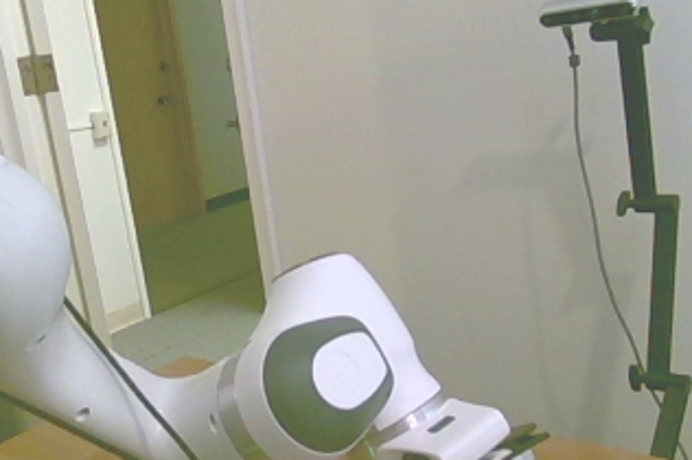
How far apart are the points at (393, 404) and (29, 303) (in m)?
0.268
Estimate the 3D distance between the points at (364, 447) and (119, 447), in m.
0.170
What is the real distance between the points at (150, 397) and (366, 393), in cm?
15.5
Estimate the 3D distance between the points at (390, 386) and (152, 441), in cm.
16.7
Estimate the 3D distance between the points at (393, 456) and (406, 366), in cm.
6.4
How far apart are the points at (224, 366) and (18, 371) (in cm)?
13.6
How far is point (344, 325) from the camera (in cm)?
57.0
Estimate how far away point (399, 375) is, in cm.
61.0
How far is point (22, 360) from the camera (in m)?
0.484
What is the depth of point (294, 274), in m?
0.615
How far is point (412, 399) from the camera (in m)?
0.608
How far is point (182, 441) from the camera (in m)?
0.584
